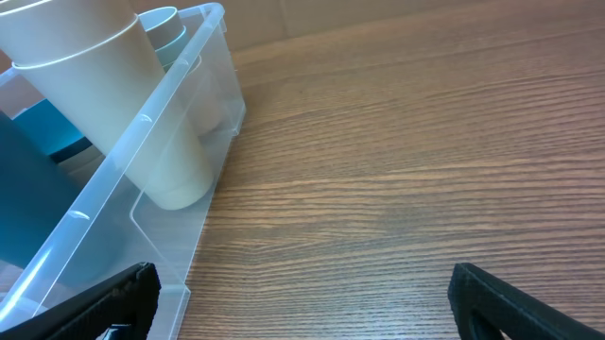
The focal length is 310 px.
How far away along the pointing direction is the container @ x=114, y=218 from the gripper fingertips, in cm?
About 7.8 cm along the axis.
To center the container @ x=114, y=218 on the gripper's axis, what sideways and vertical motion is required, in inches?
The gripper should go 4.3 in to the left and 1.2 in down.
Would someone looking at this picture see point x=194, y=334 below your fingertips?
Yes.
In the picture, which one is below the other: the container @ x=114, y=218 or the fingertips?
In the picture, the fingertips are below the container @ x=114, y=218.
